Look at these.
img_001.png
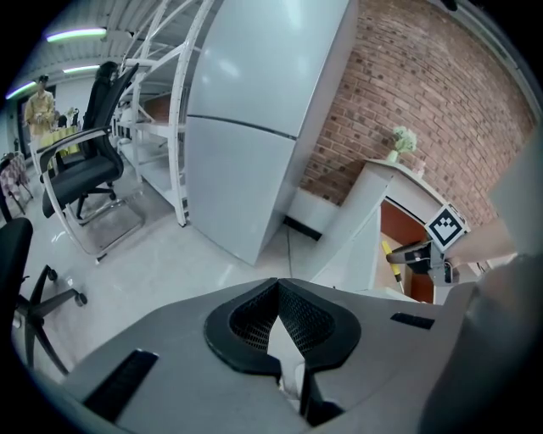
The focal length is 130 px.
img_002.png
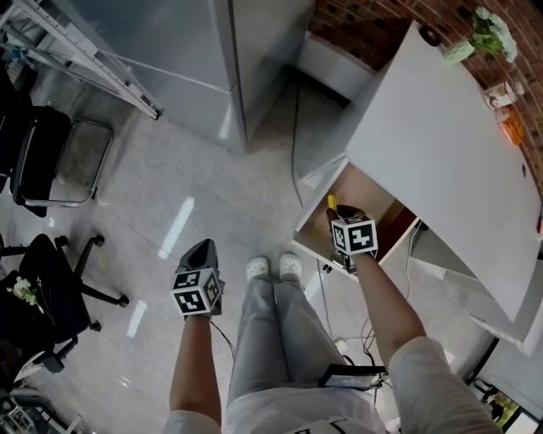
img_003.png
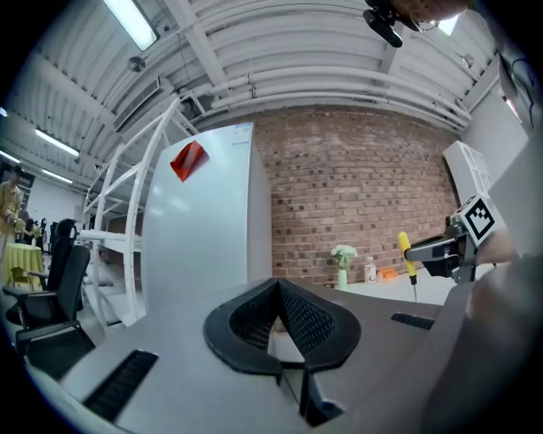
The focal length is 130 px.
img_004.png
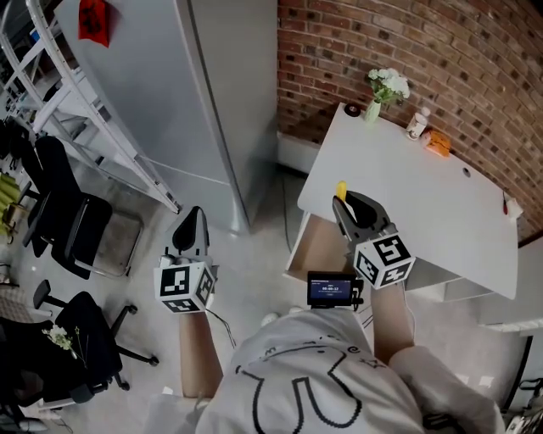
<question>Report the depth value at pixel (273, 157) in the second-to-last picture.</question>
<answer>Around 42 inches</answer>
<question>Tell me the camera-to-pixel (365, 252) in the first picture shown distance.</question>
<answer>Around 12 inches</answer>
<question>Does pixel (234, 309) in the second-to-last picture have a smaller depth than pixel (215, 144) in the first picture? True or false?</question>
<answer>True</answer>
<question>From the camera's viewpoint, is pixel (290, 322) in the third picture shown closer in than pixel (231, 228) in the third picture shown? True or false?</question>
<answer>True</answer>
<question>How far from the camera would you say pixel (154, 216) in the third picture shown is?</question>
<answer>Around 16 inches</answer>
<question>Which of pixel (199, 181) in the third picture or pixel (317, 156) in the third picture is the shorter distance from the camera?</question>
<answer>Pixel (199, 181) in the third picture</answer>
